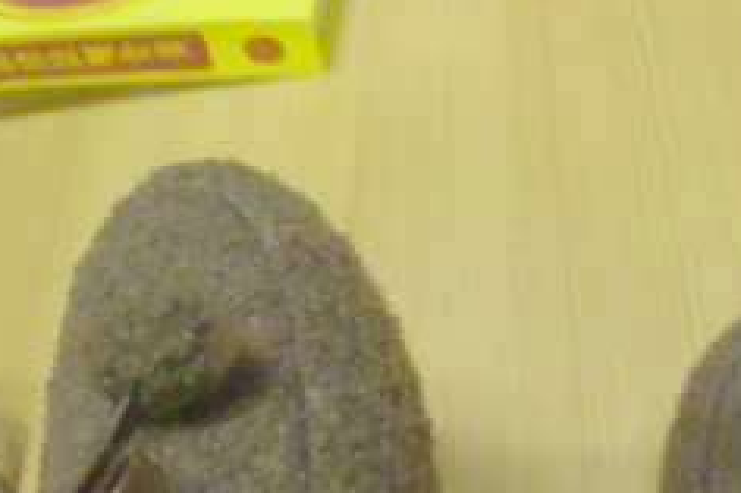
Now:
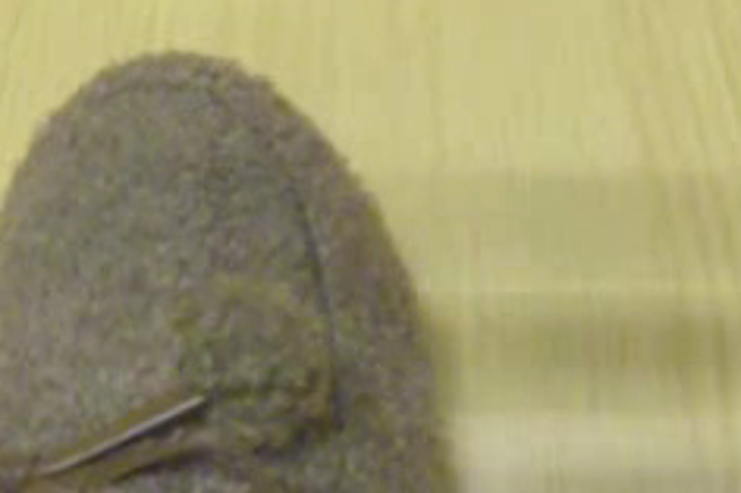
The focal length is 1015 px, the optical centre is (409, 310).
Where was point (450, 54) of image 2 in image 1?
out of view
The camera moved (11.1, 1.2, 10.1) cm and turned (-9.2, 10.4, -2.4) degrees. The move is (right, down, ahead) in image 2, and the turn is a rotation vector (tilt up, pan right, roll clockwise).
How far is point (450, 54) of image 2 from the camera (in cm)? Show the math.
In image 1: out of view, so can't triangulate
Estimated depth ≈ 24.2 cm
